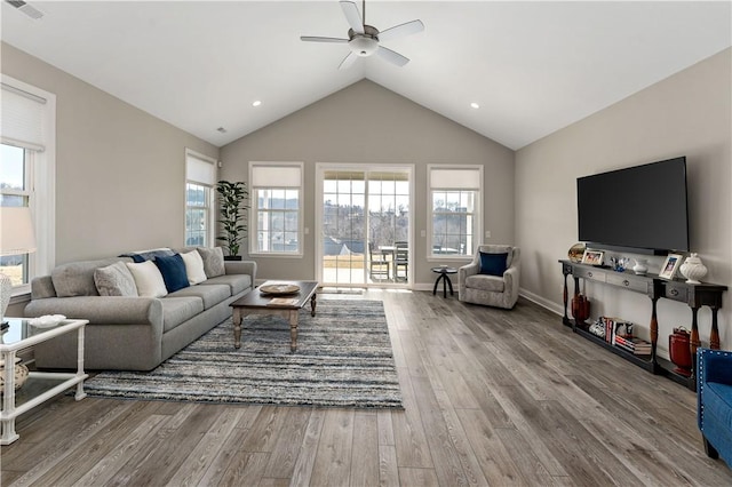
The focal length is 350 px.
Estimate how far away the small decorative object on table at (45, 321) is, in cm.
234.4
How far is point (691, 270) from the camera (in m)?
2.820
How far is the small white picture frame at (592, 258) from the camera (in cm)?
414.8
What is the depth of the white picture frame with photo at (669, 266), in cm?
308.0
